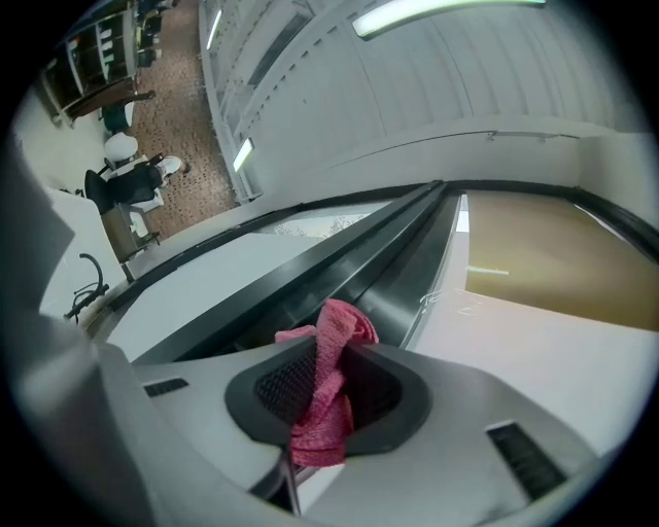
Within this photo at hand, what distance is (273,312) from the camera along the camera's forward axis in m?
0.147

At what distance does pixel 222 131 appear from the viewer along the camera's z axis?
2.303 metres

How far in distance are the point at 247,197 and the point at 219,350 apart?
371.3 cm

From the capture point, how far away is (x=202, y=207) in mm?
2583

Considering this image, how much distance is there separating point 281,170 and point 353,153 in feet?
4.196

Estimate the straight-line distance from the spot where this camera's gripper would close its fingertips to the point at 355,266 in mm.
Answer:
104

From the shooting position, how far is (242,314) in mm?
134

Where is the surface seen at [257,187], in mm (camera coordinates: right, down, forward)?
(-1497, -1464, 2796)

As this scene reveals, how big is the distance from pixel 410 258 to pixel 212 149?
165.80 inches

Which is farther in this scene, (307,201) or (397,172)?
(307,201)

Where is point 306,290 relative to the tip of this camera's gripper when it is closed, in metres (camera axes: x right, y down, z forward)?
(-0.022, -0.019, 0.062)

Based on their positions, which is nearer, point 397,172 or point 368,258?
point 368,258

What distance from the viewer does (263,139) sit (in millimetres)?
1986

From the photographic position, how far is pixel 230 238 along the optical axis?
54.04 inches

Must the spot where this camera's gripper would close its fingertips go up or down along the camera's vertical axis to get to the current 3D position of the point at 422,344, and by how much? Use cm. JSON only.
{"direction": "down", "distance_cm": 2.8}

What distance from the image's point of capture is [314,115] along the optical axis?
1256 mm

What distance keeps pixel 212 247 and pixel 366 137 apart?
1.695 metres

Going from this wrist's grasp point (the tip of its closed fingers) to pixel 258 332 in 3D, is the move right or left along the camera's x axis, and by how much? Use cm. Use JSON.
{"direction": "left", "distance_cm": 6.0}

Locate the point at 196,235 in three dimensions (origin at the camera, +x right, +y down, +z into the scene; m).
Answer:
(-1.919, -0.355, 1.768)

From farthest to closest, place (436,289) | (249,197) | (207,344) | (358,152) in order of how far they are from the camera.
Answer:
(249,197) > (358,152) > (436,289) > (207,344)

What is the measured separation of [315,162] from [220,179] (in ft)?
8.441

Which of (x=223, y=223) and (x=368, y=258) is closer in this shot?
(x=368, y=258)

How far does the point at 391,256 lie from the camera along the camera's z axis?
23.7 cm

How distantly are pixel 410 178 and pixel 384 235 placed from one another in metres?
1.094

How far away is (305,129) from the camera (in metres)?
1.414

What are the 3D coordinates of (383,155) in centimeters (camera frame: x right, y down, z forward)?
(41.2, -84.0, 107.9)

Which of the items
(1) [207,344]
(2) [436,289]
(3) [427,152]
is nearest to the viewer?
(1) [207,344]
